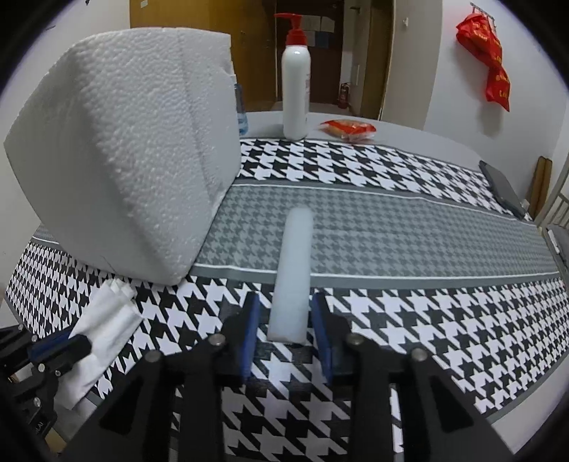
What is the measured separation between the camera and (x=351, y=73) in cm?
253.9

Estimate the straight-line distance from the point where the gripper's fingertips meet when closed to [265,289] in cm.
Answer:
2.2

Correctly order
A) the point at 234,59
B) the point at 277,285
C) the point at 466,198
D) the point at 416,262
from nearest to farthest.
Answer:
the point at 277,285
the point at 416,262
the point at 466,198
the point at 234,59

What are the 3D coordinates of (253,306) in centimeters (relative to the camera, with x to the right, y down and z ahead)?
(-1.6, 3.2, 10.6)

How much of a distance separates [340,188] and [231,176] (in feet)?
0.373

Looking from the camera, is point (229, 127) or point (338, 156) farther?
point (338, 156)

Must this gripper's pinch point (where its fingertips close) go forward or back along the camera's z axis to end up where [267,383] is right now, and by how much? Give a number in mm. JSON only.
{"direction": "back", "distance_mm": 25}

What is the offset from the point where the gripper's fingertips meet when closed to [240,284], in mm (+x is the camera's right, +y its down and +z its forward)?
(-32, -7, 18)

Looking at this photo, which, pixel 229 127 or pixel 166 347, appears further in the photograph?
pixel 229 127

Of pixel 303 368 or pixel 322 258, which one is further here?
pixel 322 258

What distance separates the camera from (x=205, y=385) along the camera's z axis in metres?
0.055

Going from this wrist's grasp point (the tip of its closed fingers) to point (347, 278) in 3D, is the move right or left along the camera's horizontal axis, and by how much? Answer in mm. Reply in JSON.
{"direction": "right", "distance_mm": 43}

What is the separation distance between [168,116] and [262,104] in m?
2.778

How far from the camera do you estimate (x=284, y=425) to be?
0.087 m

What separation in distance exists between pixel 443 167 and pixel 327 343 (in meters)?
0.350

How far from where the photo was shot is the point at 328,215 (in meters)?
0.192

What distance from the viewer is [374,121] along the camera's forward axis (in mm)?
388

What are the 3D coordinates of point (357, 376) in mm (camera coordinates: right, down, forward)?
(24, 45, 61)

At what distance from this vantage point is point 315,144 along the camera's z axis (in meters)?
0.290

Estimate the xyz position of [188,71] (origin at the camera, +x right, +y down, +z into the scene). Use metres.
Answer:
(-0.060, -0.107, 0.095)

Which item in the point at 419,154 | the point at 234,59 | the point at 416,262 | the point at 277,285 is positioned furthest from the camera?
the point at 234,59

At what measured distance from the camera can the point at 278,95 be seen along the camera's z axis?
10.124 feet

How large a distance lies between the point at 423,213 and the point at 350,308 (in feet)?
0.453

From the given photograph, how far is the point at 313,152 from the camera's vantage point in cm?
27.2

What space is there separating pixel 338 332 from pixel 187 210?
0.385ft

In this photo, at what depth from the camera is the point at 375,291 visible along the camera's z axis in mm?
141

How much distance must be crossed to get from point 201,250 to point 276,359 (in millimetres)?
103
